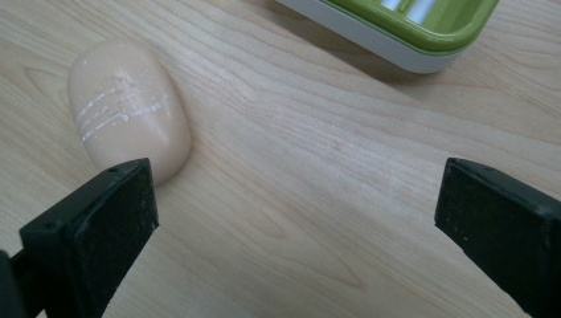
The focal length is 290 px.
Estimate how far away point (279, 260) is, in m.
0.154
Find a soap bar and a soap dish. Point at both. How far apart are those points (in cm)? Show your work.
Soap bar: pixel (129, 119), depth ~ 14.8 cm
Soap dish: pixel (409, 25), depth ~ 13.8 cm
Offset across the image ~ 14.7 cm
Depth offset = 14.8 - 13.8 = 1.0 cm
Total distance = sqrt(offset across the image**2 + depth offset**2) = sqrt(14.7**2 + 1.0**2) = 14.7 cm
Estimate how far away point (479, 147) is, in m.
0.156
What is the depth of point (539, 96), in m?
0.159
